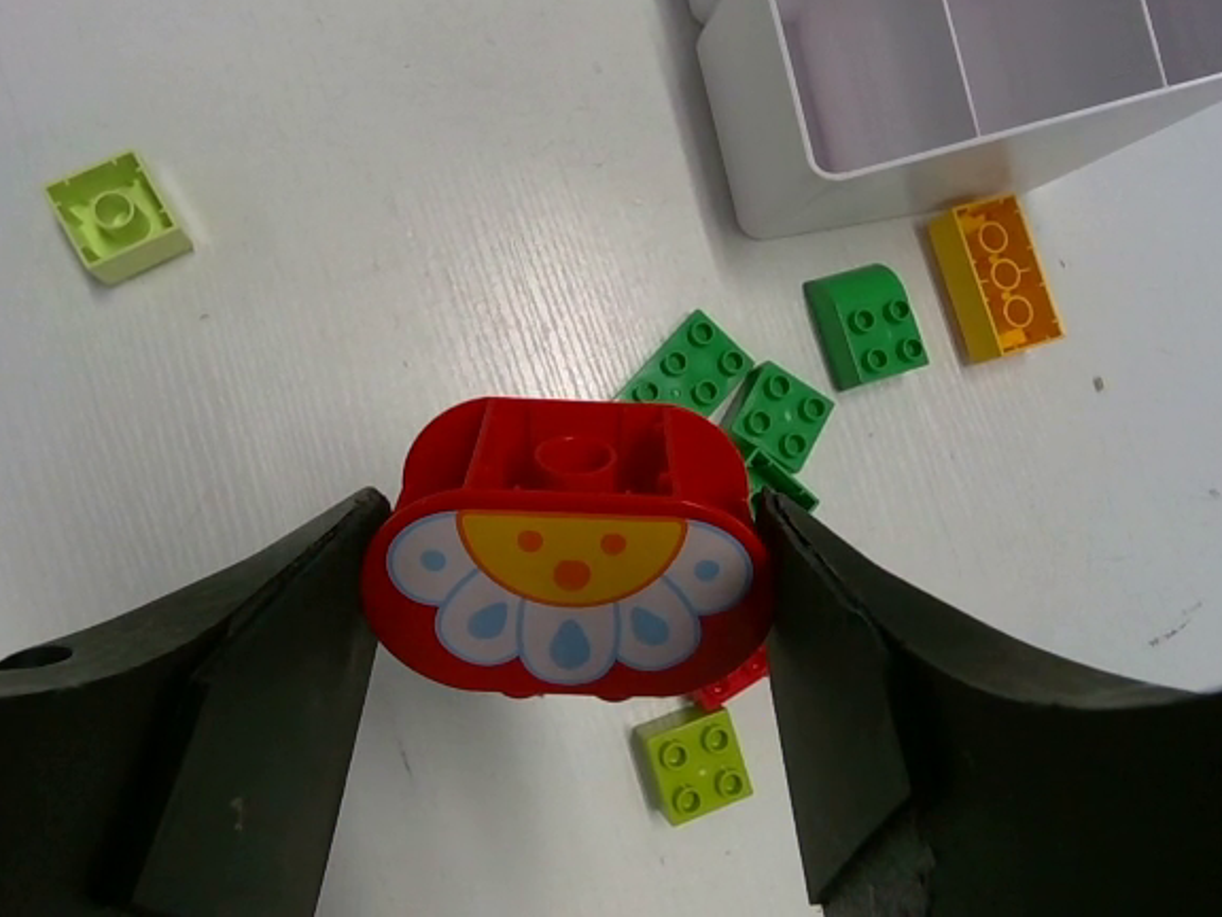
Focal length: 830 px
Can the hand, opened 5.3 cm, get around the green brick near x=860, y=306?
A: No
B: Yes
B
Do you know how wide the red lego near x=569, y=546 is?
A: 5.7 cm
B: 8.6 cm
A
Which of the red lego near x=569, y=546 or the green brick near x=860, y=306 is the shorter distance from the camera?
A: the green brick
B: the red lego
B
